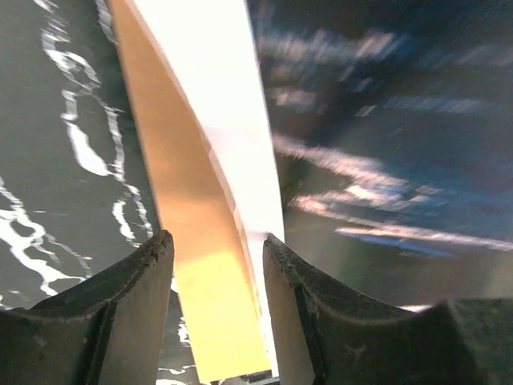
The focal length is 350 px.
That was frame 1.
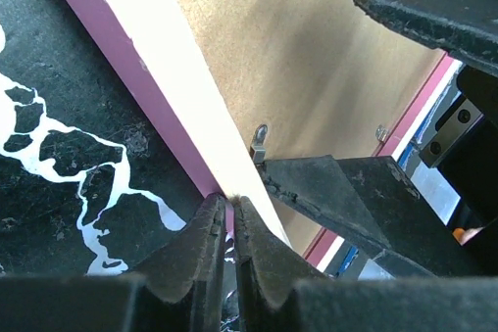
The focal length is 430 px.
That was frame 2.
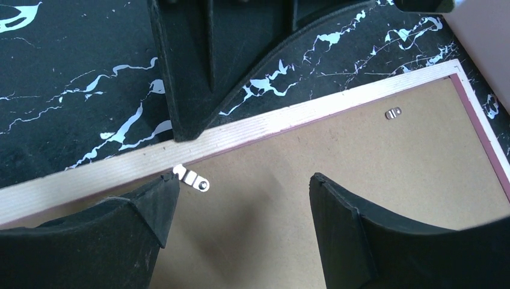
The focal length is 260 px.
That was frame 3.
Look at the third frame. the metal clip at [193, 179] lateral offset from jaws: 2.9 centimetres to the left.
